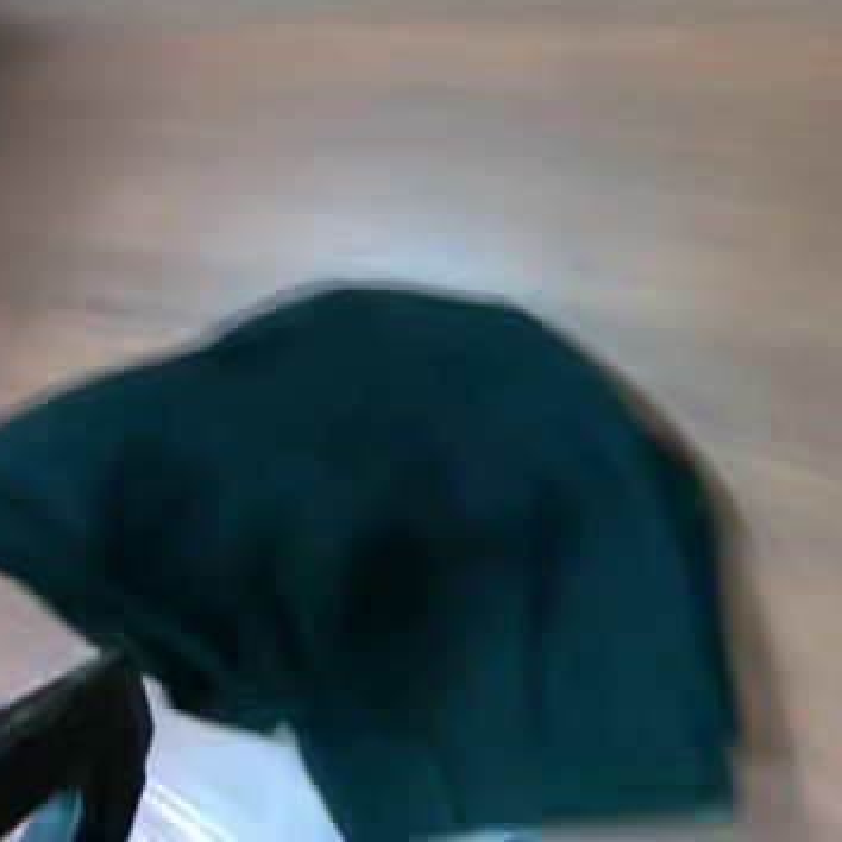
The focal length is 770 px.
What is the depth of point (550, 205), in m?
0.46
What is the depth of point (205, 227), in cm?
56.2
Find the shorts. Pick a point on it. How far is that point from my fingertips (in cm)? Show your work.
Where the fingertips would meet: pixel (533, 694), depth: about 9.5 cm
Shorts: pixel (376, 545), depth: about 38.0 cm
Ahead = object depth - fingertip depth = 38.0 - 9.5 = 28.5 cm
Right of the fingertips: about -7.8 cm
Down from the fingertips: about 3.2 cm
Total distance = sqrt(ahead^2 + right^2 + down^2) = sqrt(28.5^2 + (-7.8)^2 + 3.2^2) = 29.7 cm
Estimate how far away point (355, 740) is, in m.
0.38
